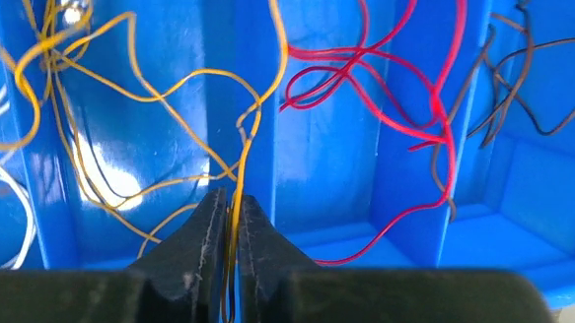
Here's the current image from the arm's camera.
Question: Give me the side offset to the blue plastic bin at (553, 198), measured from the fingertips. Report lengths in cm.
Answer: 17 centimeters to the right

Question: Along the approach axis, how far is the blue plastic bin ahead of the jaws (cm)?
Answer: 4 centimeters

